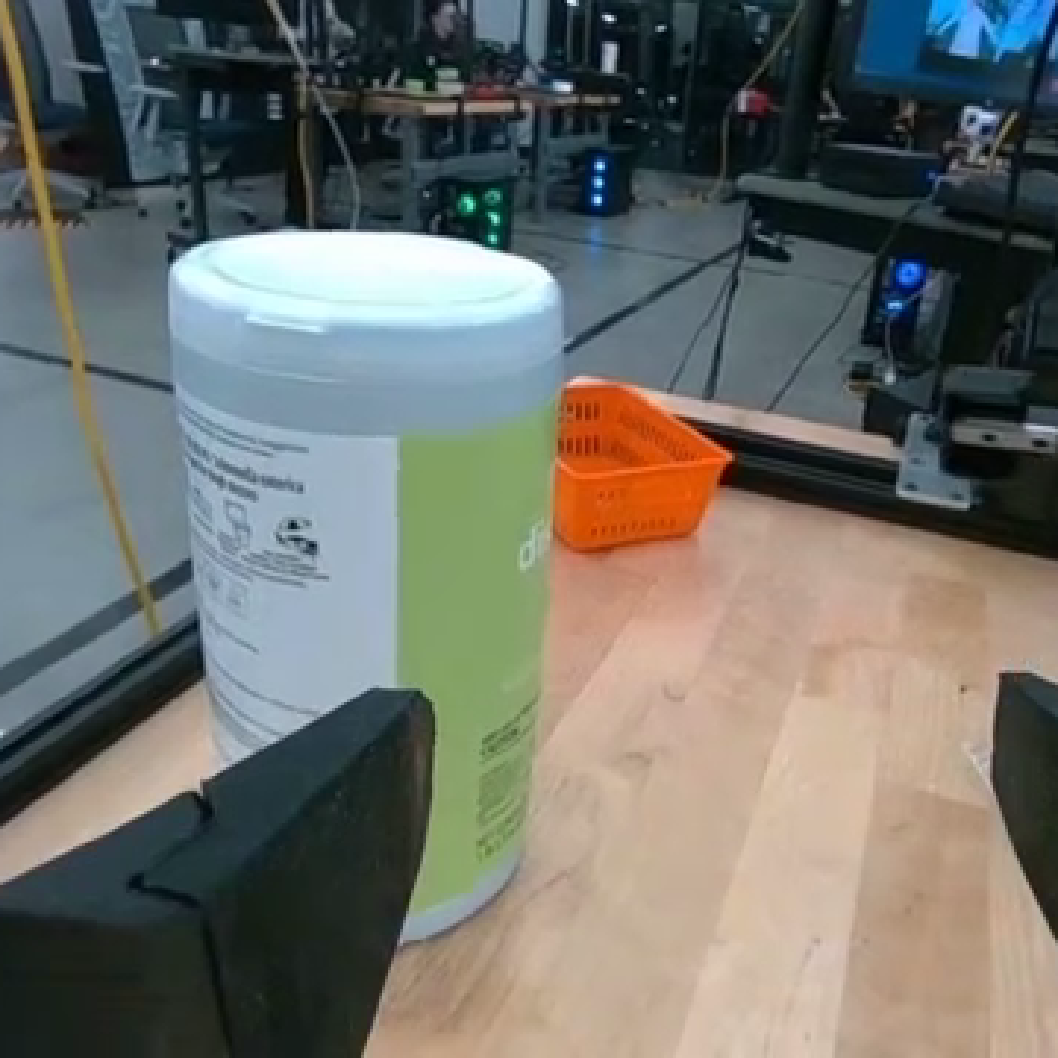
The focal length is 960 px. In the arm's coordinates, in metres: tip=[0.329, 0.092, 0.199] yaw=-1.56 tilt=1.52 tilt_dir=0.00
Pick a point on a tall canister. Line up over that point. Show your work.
Tall canister: at (368, 342)
Going straight down, the gripper lands: below the picture
Offset right in the picture ≈ -0.072 m
Offset up in the picture ≈ 0.131 m
Picture right, in the arm's axes = (cos(yaw), sin(yaw)) = (cos(-1.56), sin(-1.56)) = (0.011, -1.000)
Picture up, in the arm's axes = (-sin(yaw), cos(yaw)) = (1.000, 0.011)
Move = offset right · picture right + offset up · picture up = -0.072 · (0.011, -1.000) + 0.131 · (1.000, 0.011) = (0.130, 0.073) m
Target = tip + move = (0.329, 0.092) + (0.130, 0.073) = (0.459, 0.165) m
Length of the move = √(0.130² + 0.073²) = 0.149 m
Lined up before the move (within 0.02 m)? 0.149 ≥ 0.02, so no
